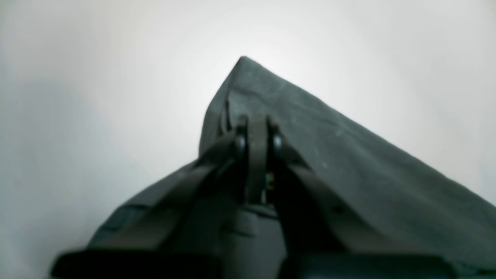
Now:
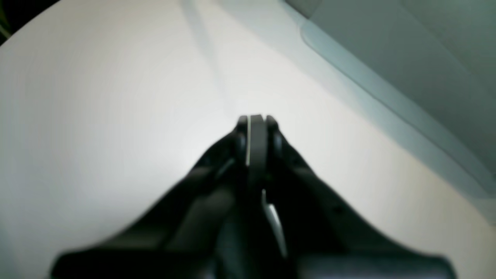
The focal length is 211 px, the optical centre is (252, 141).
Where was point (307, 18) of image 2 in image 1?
out of view
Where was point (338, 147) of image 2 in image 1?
out of view
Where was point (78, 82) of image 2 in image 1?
out of view
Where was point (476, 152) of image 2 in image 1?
out of view
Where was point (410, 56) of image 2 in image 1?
out of view
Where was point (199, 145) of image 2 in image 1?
out of view
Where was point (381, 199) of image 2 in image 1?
[481, 19]
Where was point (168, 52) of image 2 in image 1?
out of view
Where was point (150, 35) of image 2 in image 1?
out of view
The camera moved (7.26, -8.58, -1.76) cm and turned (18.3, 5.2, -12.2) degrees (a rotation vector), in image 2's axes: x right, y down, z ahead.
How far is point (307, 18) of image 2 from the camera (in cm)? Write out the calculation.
Match in image 1: out of view, so can't triangulate
Depth ≈ 42.1 cm
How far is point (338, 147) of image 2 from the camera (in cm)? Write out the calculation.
Match in image 1: out of view, so can't triangulate
Depth ≈ 31.8 cm
